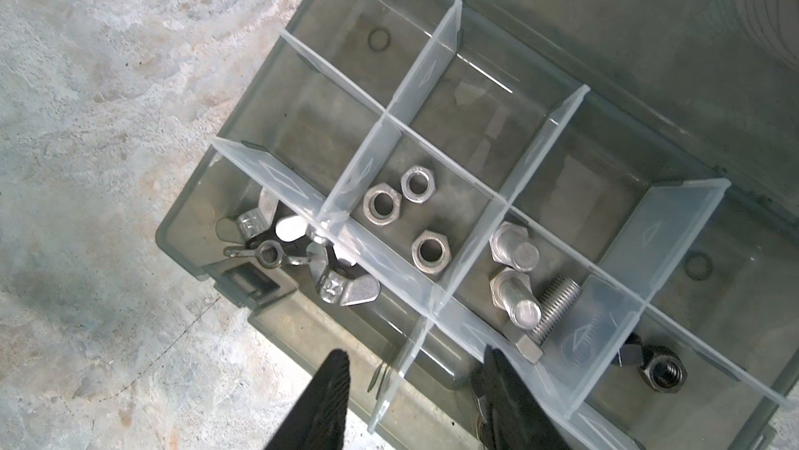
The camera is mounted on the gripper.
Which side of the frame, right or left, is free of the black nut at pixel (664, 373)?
left

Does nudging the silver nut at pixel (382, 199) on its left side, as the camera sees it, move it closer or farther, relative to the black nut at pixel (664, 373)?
closer

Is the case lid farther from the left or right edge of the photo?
left

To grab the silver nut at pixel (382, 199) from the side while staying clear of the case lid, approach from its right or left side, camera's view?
left

